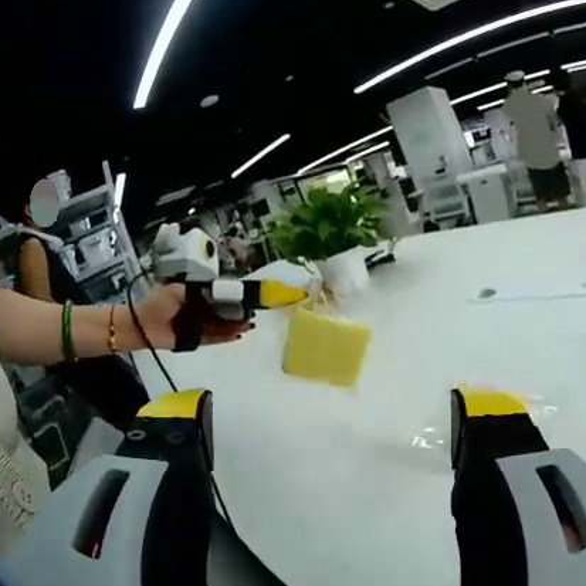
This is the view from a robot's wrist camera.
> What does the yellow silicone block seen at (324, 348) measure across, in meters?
roughly 0.082 m
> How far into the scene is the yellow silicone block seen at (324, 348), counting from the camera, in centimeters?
roughly 30.0 cm
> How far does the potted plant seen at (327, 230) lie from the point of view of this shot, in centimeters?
roughly 77.9 cm
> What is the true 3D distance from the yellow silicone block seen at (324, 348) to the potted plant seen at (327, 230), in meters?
roughly 0.509 m
